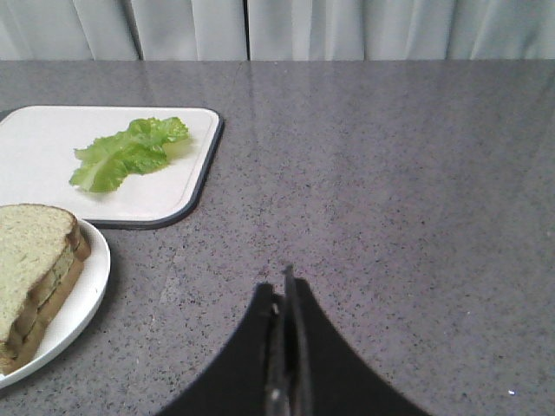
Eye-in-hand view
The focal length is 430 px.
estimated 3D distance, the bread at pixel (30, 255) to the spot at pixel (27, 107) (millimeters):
362
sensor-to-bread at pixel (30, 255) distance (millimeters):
349
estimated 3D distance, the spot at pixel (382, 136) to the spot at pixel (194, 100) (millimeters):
282
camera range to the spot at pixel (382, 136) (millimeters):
546
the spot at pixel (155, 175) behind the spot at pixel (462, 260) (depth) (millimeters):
102
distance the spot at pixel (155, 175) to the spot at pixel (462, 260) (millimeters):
330
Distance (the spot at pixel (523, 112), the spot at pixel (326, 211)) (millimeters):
341
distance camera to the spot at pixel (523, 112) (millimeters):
582
